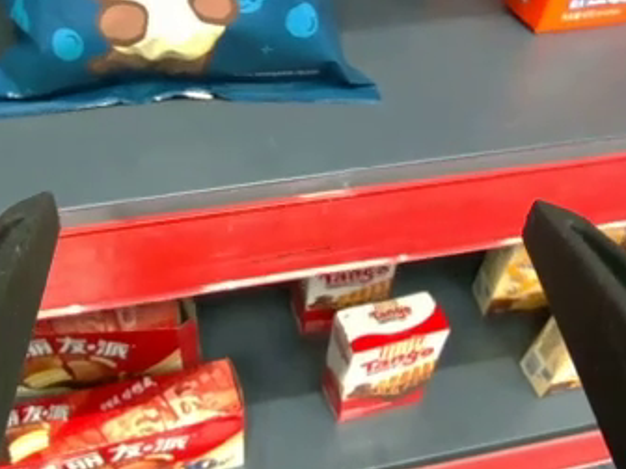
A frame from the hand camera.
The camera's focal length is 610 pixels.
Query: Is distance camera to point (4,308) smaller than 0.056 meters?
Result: nope
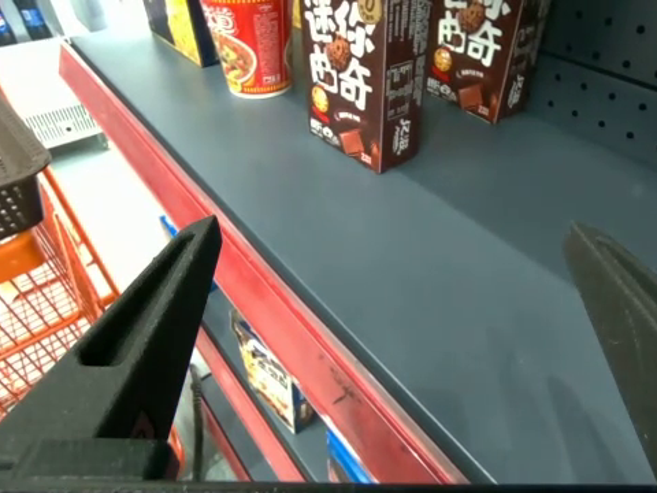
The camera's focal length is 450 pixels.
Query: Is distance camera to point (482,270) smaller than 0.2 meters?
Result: nope
